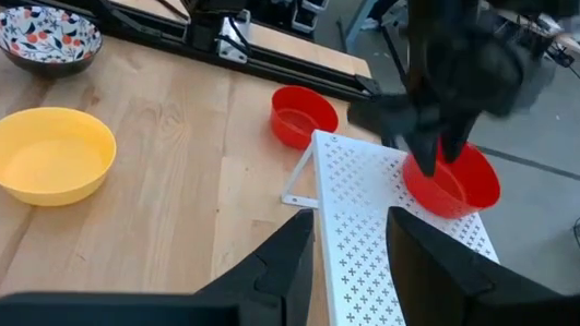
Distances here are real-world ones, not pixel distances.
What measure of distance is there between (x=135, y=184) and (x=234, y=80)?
0.909 ft

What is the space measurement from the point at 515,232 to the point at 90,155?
229.6 cm

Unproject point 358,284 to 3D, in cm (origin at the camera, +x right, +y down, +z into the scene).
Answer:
(6.1, 10.7, 30.8)

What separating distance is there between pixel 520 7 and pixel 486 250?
274mm

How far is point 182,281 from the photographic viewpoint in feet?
1.29

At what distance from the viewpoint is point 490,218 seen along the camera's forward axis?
80.24 inches

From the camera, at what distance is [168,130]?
1.705 ft

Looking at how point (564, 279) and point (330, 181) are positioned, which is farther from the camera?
point (564, 279)

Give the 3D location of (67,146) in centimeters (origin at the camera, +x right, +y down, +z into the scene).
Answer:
(-26.6, -2.0, 43.8)

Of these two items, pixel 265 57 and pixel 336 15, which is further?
pixel 336 15

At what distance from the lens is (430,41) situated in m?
0.28

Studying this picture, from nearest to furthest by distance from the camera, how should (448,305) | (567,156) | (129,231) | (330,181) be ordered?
1. (448,305)
2. (330,181)
3. (129,231)
4. (567,156)

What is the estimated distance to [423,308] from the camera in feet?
0.25

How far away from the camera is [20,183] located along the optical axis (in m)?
0.40

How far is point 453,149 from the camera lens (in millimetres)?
348

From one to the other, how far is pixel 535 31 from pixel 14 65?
276.6 centimetres

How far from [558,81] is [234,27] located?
15.973 ft

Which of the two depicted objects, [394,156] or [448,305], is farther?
[394,156]

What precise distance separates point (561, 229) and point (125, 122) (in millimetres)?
2715

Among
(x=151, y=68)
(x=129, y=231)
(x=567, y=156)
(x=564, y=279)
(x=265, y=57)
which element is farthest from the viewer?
(x=567, y=156)

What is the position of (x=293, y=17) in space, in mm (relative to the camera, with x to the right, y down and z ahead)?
(24, -934, 2270)

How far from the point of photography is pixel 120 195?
43.1 centimetres

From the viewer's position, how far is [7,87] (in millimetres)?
471
